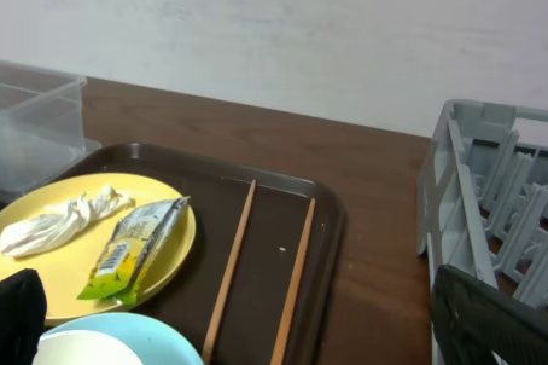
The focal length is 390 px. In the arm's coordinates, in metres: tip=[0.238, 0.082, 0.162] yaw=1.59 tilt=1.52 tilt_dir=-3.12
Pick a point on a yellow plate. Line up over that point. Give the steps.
Yellow plate: at (65, 264)
Where the gripper would land: below the image
Offset right in the image ≈ -0.140 m
Offset up in the image ≈ 0.182 m
Image right, in the arm's axes = (cos(yaw), sin(yaw)) = (cos(1.59), sin(1.59)) = (-0.019, 1.000)
Image up, in the arm's axes = (-sin(yaw), cos(yaw)) = (-1.000, -0.019)
Move = offset right × image right + offset up × image up = -0.140 × (-0.019, 1.000) + 0.182 × (-1.000, -0.019) = (-0.179, -0.143) m
New position = tip + move = (0.238, 0.082) + (-0.179, -0.143) = (0.059, -0.061) m
Length of the move = √((-0.179)² + (-0.143)²) = 0.229 m
Already lined up (within 0.02 m)? 0.229 ≥ 0.02, so no
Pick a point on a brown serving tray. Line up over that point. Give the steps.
Brown serving tray: at (207, 179)
Where the gripper would land: below the image
Offset right in the image ≈ -0.028 m
Offset up in the image ≈ 0.322 m
Image right, in the arm's axes = (cos(yaw), sin(yaw)) = (cos(1.59), sin(1.59)) = (-0.019, 1.000)
Image up, in the arm's axes = (-sin(yaw), cos(yaw)) = (-1.000, -0.019)
Move = offset right × image right + offset up × image up = -0.028 × (-0.019, 1.000) + 0.322 × (-1.000, -0.019) = (-0.321, -0.034) m
New position = tip + move = (0.238, 0.082) + (-0.321, -0.034) = (-0.083, 0.048) m
Length of the move = √((-0.321)² + (-0.034)²) = 0.323 m
Already lined up (within 0.02 m)? 0.323 ≥ 0.02, so no
